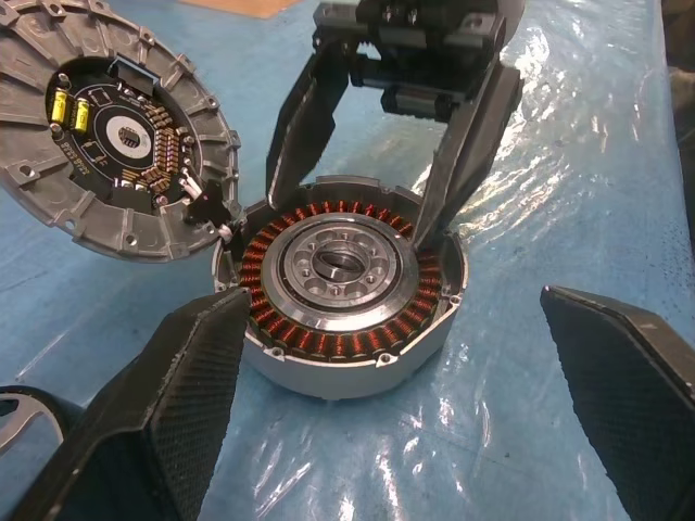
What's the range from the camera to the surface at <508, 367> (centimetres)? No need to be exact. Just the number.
16

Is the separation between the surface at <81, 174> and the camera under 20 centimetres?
yes

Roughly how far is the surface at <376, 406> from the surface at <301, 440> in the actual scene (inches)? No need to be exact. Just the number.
1

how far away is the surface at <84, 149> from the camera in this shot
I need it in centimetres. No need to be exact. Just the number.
13

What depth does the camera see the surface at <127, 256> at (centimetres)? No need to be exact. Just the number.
13

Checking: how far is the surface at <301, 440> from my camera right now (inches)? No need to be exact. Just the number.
6

